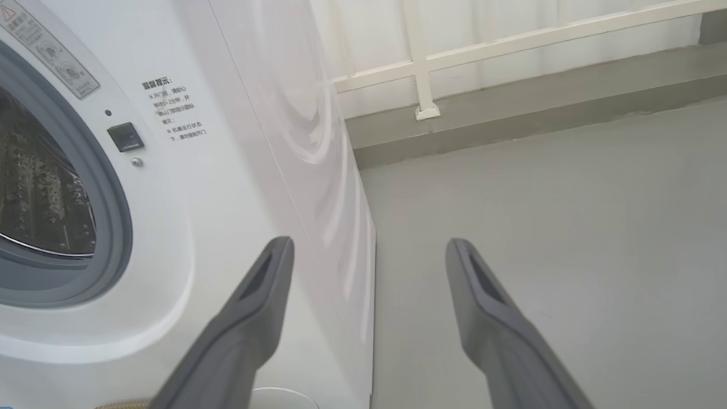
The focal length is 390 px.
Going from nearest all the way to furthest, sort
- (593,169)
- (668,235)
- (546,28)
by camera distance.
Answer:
(668,235), (593,169), (546,28)

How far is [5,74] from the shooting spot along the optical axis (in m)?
0.287

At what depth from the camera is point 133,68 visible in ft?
0.870

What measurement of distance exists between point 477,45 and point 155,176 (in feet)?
3.495

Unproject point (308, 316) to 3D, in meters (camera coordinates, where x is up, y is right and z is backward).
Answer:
(-0.116, -0.058, -0.393)

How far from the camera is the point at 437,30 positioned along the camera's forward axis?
1174 millimetres

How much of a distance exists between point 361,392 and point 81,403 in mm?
397

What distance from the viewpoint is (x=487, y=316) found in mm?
79

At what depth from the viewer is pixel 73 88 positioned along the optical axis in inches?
11.57

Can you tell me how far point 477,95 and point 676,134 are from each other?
562 mm

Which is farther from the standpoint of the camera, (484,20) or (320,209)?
(484,20)

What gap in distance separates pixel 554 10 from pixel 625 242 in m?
0.751

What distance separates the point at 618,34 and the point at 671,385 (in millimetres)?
1126

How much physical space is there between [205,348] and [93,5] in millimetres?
273

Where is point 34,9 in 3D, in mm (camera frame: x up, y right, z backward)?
(137, -231, -263)

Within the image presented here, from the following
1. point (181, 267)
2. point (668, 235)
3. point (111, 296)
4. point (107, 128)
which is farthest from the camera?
point (668, 235)

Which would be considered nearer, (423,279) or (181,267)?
(181,267)

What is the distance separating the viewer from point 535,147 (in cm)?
105.8

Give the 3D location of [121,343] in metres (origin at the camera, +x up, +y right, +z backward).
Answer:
(-0.169, -0.295, -0.455)

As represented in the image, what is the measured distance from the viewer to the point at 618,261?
67.0 cm

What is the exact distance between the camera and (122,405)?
0.492 meters

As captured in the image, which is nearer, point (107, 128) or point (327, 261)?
point (107, 128)

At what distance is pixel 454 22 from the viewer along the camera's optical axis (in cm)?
115.8
